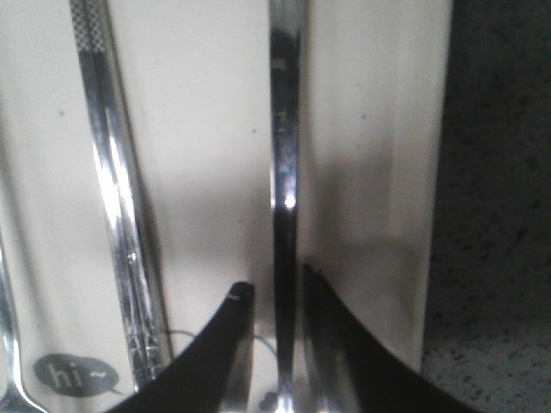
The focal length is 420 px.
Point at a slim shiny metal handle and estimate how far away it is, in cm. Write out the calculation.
Location: (140, 298)
Edges: (102, 195), (140, 188)
Apparent span = √((140 − 102)² + (195 − 188)²) = 39 px
Physical span ≈ 1.2 cm
Depth = focal length × physical span / apparent span = 420 × 1.2 / 39 = 12.9 cm
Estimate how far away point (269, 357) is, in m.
0.135
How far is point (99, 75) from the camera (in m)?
0.115
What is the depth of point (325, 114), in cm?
11.0
